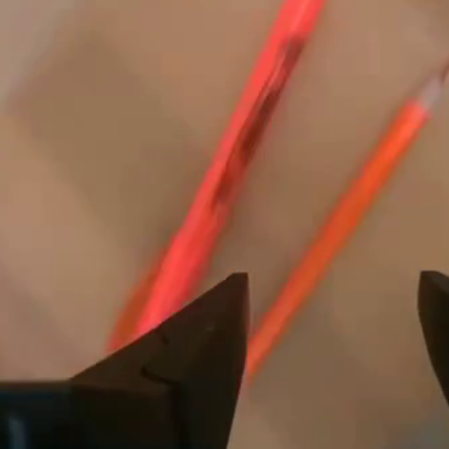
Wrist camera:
To be in the horizontal centre of the wrist-camera image, the orange pencil near <352, 210> would need to be nudged to the left.
The correct sideways move for the gripper to avoid the red pen near <237, 142> is to the right.
The red pen near <237, 142> is the target; the vertical direction the orange pencil near <352, 210> needs to travel in the image is up.
